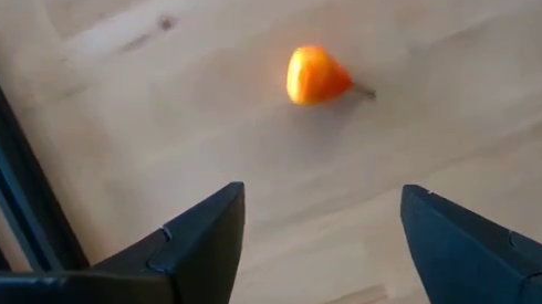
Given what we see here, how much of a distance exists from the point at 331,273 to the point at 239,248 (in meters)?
0.140

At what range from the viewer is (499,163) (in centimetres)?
19.5

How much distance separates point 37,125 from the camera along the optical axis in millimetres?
231

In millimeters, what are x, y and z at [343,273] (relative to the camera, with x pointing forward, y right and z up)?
(219, 45, -74)

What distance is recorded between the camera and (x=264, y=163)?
8.44 inches

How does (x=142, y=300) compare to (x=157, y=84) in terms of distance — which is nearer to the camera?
(x=142, y=300)

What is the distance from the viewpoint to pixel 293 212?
0.217m

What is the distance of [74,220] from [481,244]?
241 millimetres

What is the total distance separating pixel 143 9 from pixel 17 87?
9.6 cm

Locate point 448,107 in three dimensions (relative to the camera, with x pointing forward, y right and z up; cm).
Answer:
(19.4, 9.9, 2.5)

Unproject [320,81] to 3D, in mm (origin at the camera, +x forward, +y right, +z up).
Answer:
(178, 25, 35)

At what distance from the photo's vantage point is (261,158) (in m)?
0.214

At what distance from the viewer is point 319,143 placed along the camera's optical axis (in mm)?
208

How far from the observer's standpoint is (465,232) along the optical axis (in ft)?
0.235

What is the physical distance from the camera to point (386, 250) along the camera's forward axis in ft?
0.698

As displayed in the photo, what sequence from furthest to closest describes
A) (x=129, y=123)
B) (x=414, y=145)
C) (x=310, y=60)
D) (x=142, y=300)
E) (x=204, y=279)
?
1. (x=129, y=123)
2. (x=414, y=145)
3. (x=310, y=60)
4. (x=204, y=279)
5. (x=142, y=300)

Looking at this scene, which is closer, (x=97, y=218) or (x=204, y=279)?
(x=204, y=279)

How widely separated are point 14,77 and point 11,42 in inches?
0.84

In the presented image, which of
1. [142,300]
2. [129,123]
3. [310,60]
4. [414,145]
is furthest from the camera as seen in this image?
[129,123]

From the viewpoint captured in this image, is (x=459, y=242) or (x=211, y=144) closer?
(x=459, y=242)

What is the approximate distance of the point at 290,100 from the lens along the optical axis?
206 millimetres

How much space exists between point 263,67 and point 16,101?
0.519 feet

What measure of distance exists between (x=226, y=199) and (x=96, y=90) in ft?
0.547
